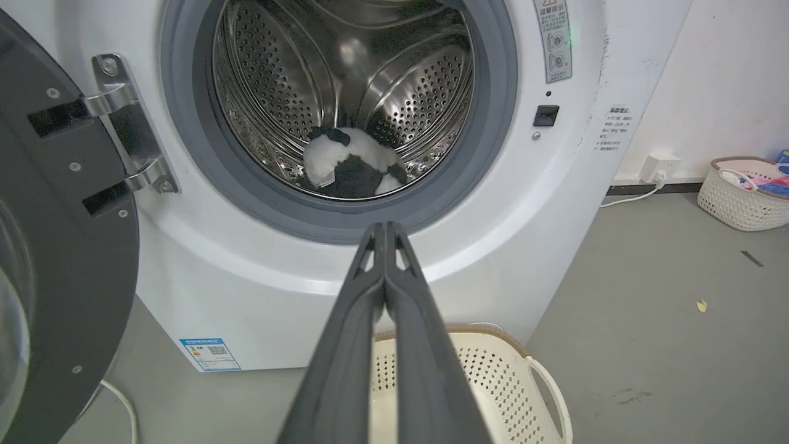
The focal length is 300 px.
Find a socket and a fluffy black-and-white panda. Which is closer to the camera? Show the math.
Socket: pixel (661, 161), depth ≈ 95.4 cm
Fluffy black-and-white panda: pixel (354, 170), depth ≈ 50.4 cm
Comparison: 50.4 < 95.4
Closer to the camera: fluffy black-and-white panda
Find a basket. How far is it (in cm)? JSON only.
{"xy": [500, 369], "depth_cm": 50.1}
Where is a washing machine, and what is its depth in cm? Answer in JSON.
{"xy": [168, 93], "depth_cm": 28.7}
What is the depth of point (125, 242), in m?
0.296
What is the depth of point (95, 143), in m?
0.257
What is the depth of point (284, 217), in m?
0.385
